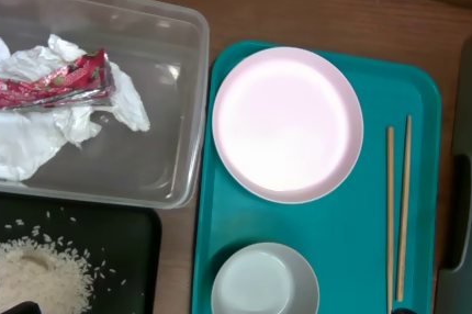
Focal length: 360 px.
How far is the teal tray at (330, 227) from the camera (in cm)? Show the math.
Physical size: about 30.3 cm
Edges: (199, 213), (433, 226)
Size in pixels = sqrt((433 - 199)^2 + (226 - 213)^2) = 234 px
Depth = focal length * physical size / size in pixels = 360 * 30.3 / 234 = 46.6 cm
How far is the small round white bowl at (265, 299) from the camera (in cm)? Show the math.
Physical size: about 12.3 cm
Edges: (212, 298), (318, 298)
Size in pixels = 318 - 212 = 106 px
Depth = focal length * physical size / size in pixels = 360 * 12.3 / 106 = 41.8 cm
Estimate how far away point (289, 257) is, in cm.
42.5
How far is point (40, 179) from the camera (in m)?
0.39
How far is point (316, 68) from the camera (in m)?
0.44
